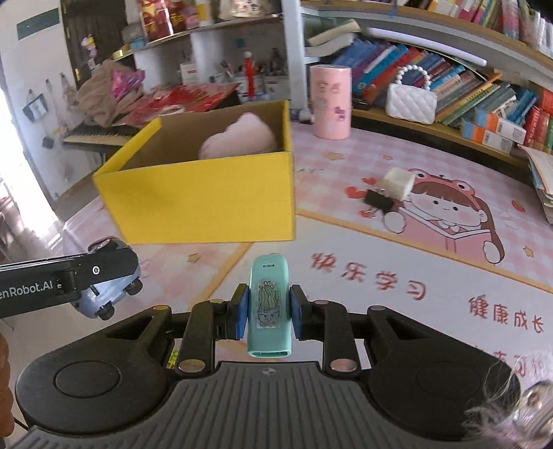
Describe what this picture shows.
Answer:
A black gripper holds a clear bottle of teal liquid over a table with a patterned cover, with an open box and shelves of books behind it.
Is the white quilted purse near (411,103) nearer to the camera than the black binder clip near (376,200), or the other way round?
Answer:
The black binder clip is closest.
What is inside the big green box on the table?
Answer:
The big box is yellow, not green; something pale pink is in it.
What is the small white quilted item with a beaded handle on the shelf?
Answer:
A small handbag
depth check: the pink tin near (329,102) beyond the box near (207,204)? (Y/N)
Answer:
Y
